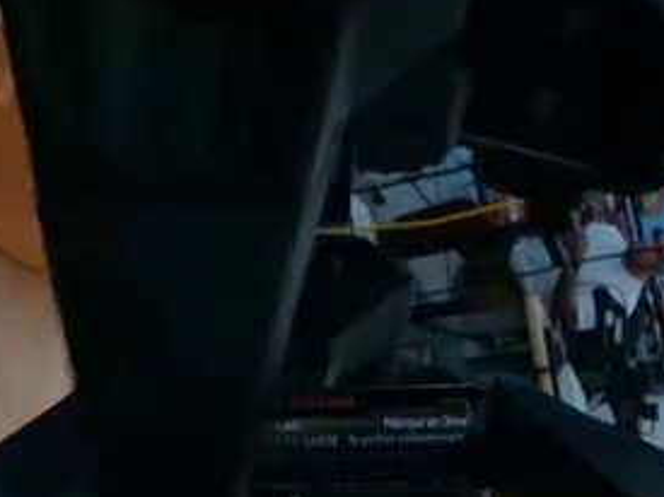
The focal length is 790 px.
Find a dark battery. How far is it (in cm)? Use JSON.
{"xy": [373, 437], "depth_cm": 9.0}
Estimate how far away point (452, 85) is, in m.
0.15
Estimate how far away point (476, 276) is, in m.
3.12
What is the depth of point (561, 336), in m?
3.13
